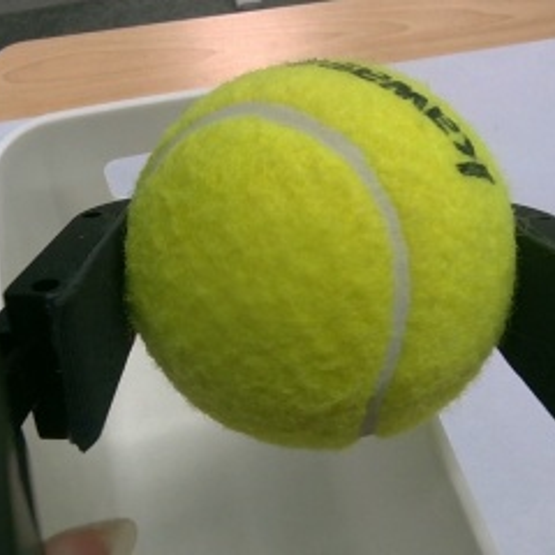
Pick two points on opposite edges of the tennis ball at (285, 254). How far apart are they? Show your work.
Physical size ≈ 6.7 cm
Edge pixels: (128, 254), (514, 254)
Size in pixels = 514 − 128 = 386 px
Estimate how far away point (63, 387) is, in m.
0.078
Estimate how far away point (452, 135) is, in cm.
8.0
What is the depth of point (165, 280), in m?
0.082
